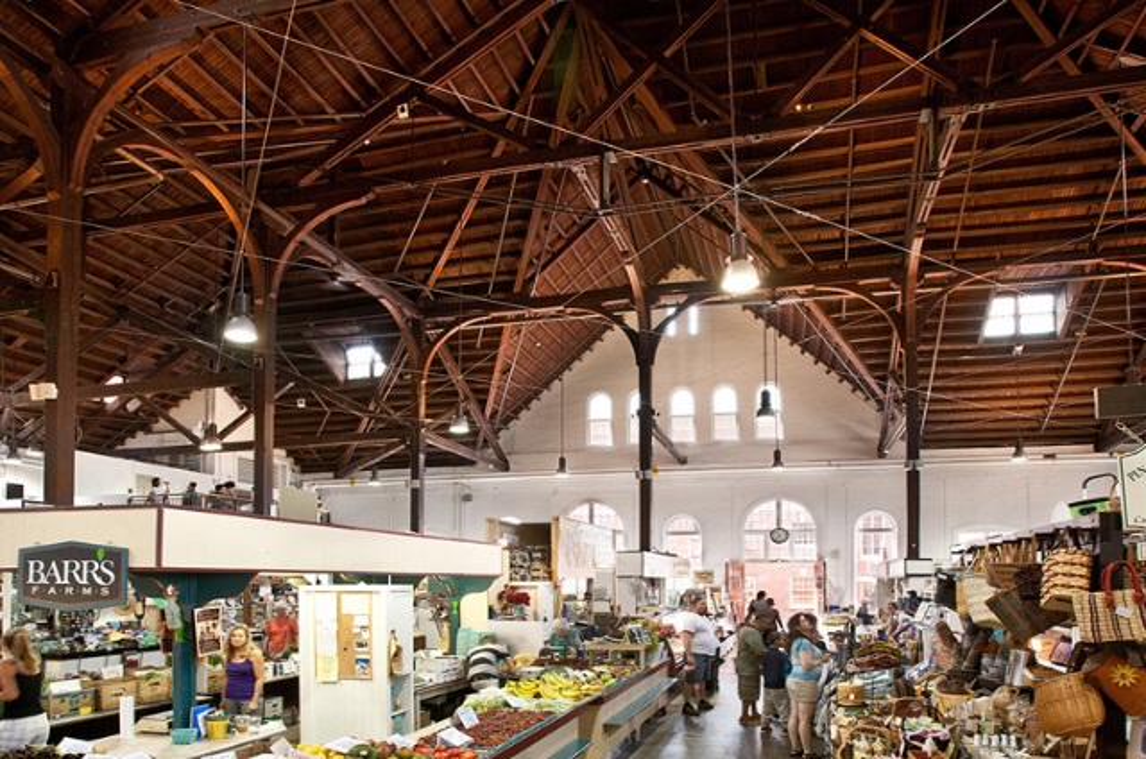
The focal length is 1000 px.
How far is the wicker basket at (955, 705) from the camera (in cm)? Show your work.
Opposite edges: (932, 698), (974, 697)
Physical size ≈ 31.8 cm
Apparent size = √((974 - 932)² + (698 - 697)²) = 42 px
Distance = focal length × physical size / apparent size = 1000 × 31.8 / 42 = 757.1 cm
